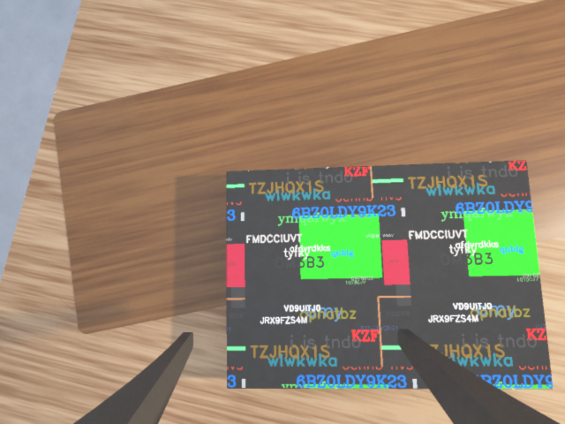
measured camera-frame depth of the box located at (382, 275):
25.8 cm
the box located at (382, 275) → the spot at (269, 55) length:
23.9 cm
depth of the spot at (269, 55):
32.8 cm
